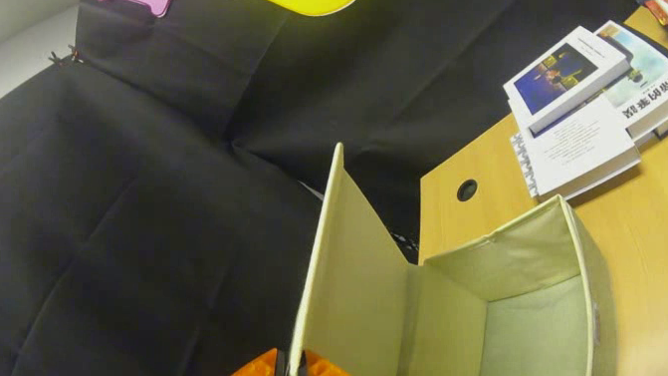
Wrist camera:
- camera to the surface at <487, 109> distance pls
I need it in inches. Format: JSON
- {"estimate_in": 28.0}
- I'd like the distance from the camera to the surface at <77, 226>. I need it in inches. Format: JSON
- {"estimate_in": 23.2}
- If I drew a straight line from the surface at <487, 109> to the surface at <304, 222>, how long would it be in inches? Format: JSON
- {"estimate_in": 24.2}
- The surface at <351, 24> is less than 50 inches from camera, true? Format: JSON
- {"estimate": true}
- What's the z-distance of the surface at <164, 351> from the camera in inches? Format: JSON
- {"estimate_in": 21.8}
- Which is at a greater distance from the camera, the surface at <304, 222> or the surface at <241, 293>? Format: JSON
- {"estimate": "surface at <304, 222>"}
